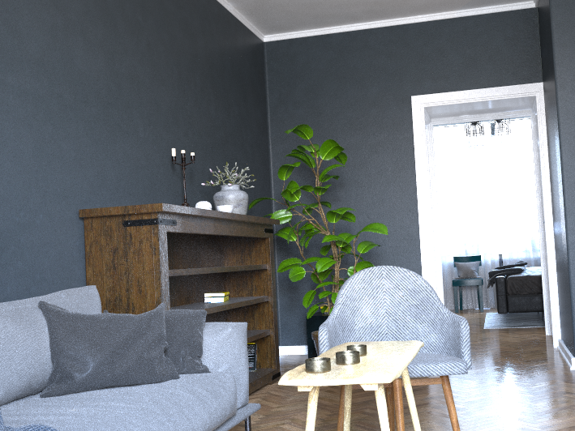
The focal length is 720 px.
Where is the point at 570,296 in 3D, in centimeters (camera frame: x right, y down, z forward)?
(198, 56, 492)

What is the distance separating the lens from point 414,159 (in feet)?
21.0

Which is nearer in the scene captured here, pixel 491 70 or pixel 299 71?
pixel 491 70

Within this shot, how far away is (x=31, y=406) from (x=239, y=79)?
4106 mm

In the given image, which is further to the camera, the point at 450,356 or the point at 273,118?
the point at 273,118

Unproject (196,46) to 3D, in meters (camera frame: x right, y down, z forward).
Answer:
(-0.66, -1.23, 5.28)

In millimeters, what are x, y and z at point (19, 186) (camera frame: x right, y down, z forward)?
(-1175, -126, 3232)

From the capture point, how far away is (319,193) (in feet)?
18.1

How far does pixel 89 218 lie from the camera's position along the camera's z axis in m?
3.66

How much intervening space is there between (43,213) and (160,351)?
1010 millimetres

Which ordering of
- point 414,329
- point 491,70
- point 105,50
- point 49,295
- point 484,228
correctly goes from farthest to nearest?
point 484,228
point 491,70
point 105,50
point 414,329
point 49,295

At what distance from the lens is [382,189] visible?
6.47 meters

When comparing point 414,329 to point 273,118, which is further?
point 273,118

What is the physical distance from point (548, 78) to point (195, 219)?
3165 millimetres

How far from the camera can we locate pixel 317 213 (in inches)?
261

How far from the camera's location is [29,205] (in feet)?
10.8

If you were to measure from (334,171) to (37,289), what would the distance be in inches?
147

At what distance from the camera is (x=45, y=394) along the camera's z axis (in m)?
2.58

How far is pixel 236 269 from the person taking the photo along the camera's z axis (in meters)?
4.62

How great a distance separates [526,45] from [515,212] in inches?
184

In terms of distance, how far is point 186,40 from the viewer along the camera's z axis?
5.11 metres

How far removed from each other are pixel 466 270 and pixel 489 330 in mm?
2822

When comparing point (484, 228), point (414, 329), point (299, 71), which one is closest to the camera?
point (414, 329)
